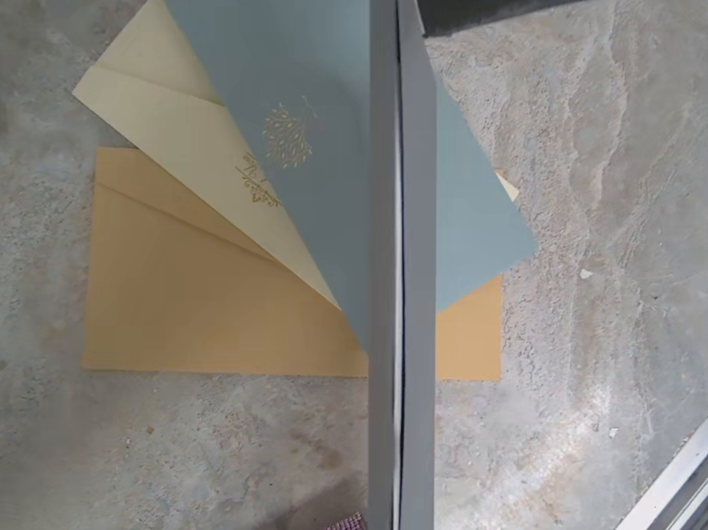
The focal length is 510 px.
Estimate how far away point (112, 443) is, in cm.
25.6
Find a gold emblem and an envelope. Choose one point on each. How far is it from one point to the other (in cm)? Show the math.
Gold emblem: at (285, 128), depth ≈ 27.1 cm
Envelope: at (194, 303), depth ≈ 26.3 cm
Difference in the image plane ≈ 9.8 cm
Depth difference = 27.1 - 26.3 = 0.8 cm
Distance = sqrt(difference in the image plane^2 + depth difference^2) = sqrt(9.8^2 + 0.8^2) = 9.8 cm
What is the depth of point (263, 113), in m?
0.27
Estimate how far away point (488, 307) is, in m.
0.28
